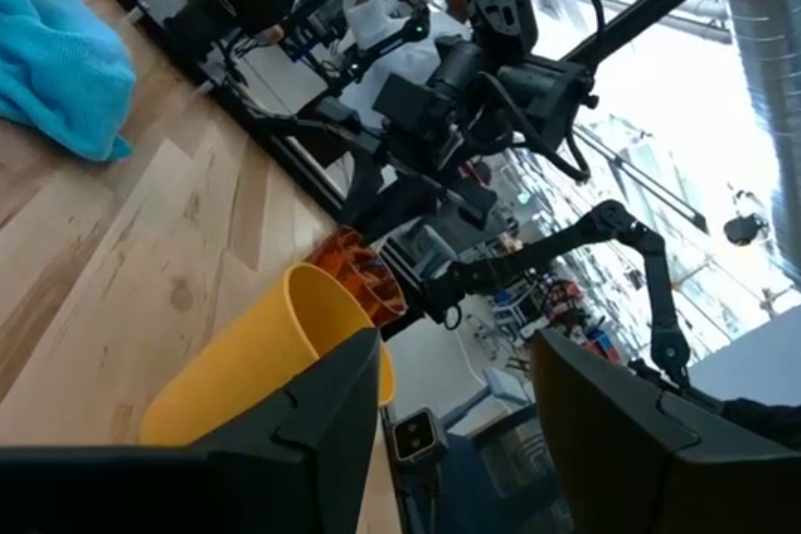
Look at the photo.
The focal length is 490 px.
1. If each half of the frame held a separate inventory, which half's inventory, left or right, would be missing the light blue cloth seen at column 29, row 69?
Right.
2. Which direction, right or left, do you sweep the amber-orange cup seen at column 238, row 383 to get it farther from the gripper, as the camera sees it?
Left.
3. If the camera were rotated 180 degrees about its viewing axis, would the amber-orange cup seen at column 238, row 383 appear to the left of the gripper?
No.
